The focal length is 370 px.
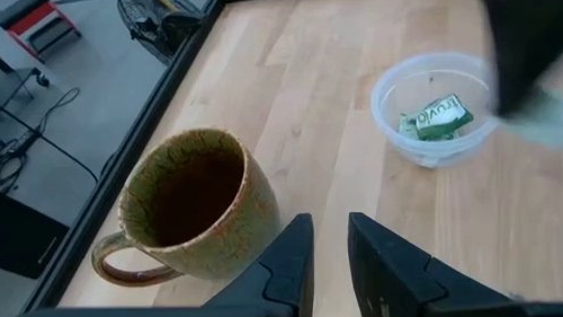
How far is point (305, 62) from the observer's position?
1.498ft

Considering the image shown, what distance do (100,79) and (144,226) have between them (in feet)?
7.726

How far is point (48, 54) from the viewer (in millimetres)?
2753

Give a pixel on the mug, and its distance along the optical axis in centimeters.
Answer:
(195, 204), 31.2 centimeters

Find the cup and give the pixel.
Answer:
[216,219]

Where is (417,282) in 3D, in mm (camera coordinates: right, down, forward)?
(24, 22, 64)

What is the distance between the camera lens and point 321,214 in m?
0.329

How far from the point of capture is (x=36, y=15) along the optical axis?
2.554 m

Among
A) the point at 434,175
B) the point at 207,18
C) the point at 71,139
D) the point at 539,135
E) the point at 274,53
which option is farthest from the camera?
the point at 71,139

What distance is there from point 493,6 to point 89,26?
318.8 cm

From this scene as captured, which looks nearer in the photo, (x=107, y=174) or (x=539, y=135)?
(x=539, y=135)

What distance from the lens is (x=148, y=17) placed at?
1521 millimetres

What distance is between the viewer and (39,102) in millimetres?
2408

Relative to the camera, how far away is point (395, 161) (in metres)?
0.336

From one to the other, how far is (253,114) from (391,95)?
0.167m

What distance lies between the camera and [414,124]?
338mm

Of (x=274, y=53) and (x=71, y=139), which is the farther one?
(x=71, y=139)

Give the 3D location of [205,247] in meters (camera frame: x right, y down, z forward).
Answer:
(-0.048, 0.056, 0.231)

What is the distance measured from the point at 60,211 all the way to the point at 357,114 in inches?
70.45
